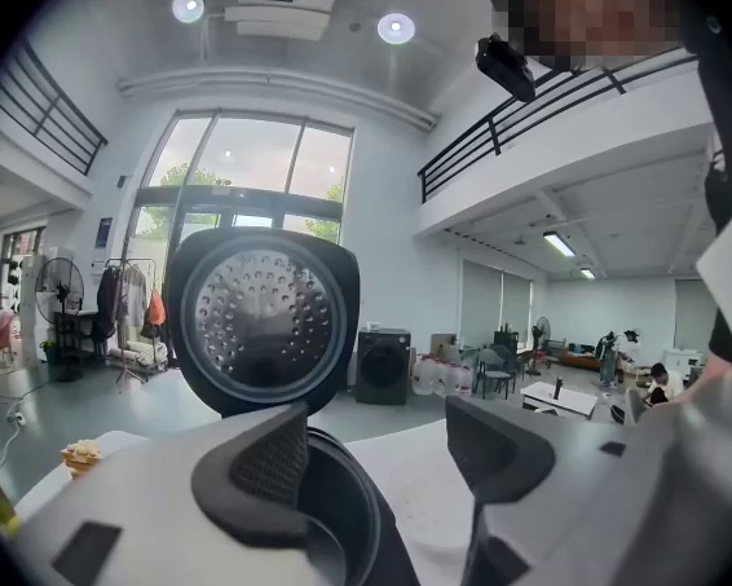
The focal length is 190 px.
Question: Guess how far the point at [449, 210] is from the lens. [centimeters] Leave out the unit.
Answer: 236.6

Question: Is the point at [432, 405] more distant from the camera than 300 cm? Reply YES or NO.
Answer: NO.

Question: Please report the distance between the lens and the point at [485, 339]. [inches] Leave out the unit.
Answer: 150.9

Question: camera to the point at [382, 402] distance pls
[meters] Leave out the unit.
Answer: 2.021

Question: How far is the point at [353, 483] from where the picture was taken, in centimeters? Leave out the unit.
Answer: 16.1

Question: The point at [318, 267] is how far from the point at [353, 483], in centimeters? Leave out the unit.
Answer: 26.6

